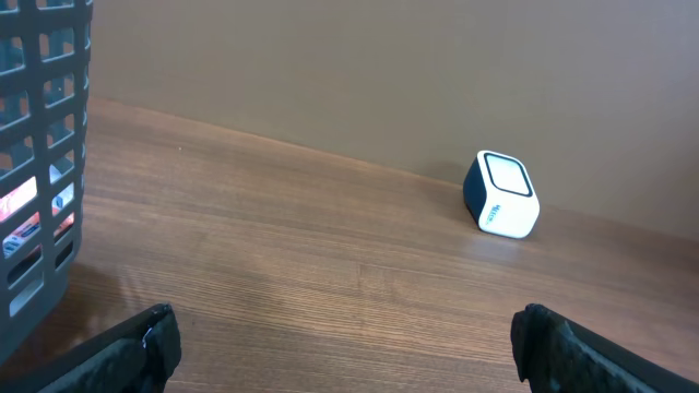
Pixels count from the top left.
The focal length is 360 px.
Straight-line distance, point 123,198 to the scanner located at 502,195: 48.3 centimetres.
Along the camera's viewing axis, the basket located at 39,164 is 18.0 centimetres out.
The scanner located at 502,195 has a depth from the camera of 51.1 centimetres.
In the depth comparison of point 401,316 and point 678,55, the closer one is point 401,316.
Point 99,28 lies at roughly 51.4 centimetres from the camera.
For point 603,163 versus point 123,198, the deeper object is point 603,163.
